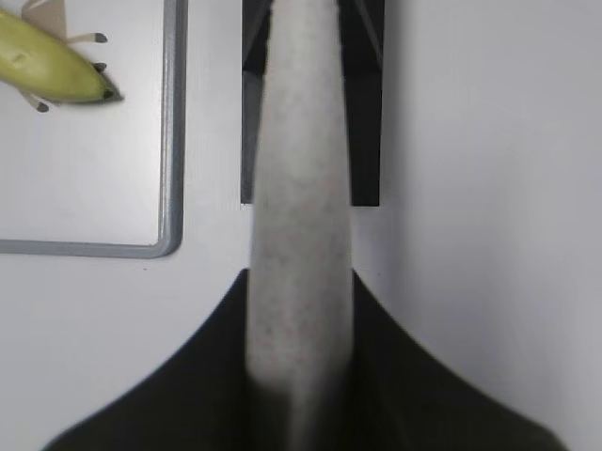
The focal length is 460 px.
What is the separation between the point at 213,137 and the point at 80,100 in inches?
2.72

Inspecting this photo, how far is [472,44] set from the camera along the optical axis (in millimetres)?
255

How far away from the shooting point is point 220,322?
9.0cm

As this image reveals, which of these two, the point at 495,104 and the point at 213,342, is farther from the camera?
the point at 495,104

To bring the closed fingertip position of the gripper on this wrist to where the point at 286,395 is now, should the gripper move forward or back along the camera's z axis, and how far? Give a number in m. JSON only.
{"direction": "back", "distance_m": 0.046}

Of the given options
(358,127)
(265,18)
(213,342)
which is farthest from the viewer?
(358,127)

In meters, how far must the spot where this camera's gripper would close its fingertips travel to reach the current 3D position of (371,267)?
0.147

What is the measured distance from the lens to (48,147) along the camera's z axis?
10.06 inches

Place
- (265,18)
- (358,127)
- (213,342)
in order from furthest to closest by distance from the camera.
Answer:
(358,127), (265,18), (213,342)

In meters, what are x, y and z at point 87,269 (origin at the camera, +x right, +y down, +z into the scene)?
(-0.122, 0.035, 0.264)

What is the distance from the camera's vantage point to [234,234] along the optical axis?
26.2cm

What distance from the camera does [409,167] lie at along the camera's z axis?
259 millimetres

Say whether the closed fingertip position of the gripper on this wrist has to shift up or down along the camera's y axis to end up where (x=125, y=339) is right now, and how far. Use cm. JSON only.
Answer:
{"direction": "down", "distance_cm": 5.0}

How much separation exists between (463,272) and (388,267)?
0.042m

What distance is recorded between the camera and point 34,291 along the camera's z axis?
26.5 cm

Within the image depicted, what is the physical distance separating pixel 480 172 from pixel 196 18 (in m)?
0.179

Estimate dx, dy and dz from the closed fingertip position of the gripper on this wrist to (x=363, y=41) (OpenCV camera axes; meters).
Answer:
(0.029, -0.101, 0.090)

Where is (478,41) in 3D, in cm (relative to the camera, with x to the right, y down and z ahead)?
(9.6, -9.1, 25.5)

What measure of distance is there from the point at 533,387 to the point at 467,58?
0.189 m

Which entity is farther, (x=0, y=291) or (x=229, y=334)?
(x=0, y=291)

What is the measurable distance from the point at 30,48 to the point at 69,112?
1.51 inches

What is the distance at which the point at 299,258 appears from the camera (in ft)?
0.249

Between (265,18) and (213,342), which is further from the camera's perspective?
(265,18)

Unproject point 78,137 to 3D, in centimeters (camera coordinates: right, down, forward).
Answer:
(-12.3, -3.9, 25.5)

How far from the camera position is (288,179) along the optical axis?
7.7 centimetres

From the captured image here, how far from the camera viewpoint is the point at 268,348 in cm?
7.6

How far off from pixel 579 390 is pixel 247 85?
0.254 m
